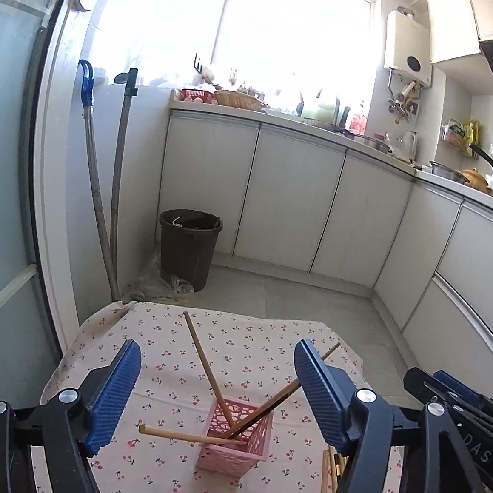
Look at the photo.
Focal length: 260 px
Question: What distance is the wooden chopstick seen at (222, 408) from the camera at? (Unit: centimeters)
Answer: It's roughly 30.2cm from the lens.

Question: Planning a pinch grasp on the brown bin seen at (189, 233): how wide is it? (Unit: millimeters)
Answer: It measures about 216mm.

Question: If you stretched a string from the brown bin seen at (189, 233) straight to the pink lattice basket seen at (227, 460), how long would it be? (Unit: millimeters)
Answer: Looks like 806mm.

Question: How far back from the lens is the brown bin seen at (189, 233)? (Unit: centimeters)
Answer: Maybe 96.0cm.

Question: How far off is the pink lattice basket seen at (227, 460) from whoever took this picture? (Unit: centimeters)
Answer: Maybe 26.3cm.

